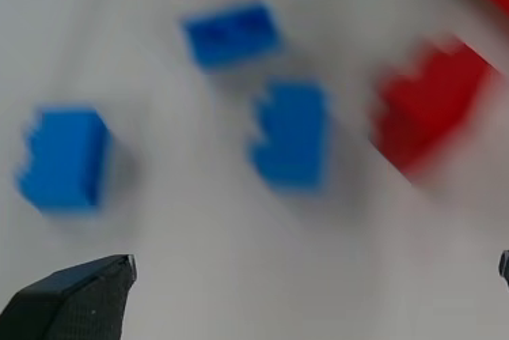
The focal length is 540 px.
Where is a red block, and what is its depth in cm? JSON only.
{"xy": [430, 104], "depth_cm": 16.5}
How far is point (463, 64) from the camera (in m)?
0.168
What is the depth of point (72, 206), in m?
0.181
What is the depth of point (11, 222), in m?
0.194
